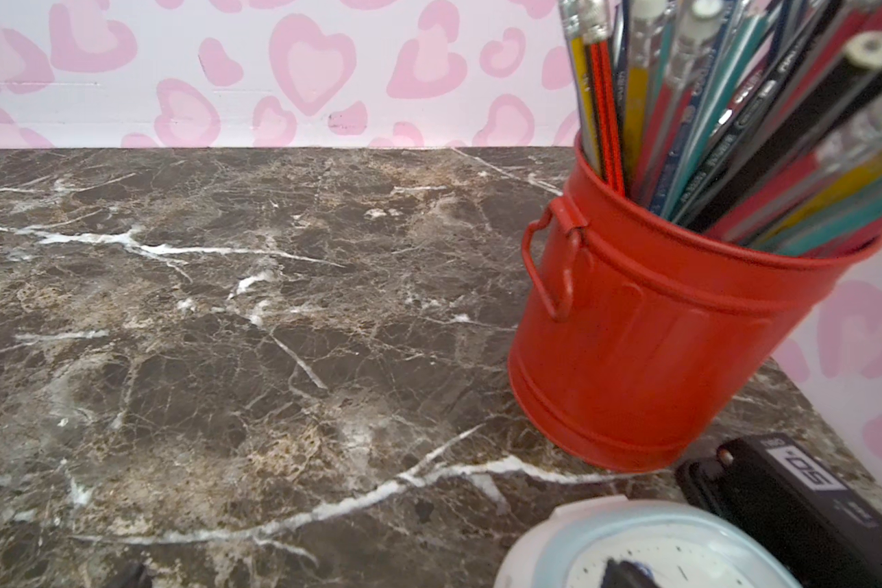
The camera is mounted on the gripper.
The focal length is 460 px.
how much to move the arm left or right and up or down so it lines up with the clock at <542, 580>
Right by 5.0 cm, down by 4.9 cm.
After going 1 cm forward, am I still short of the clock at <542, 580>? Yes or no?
Yes.
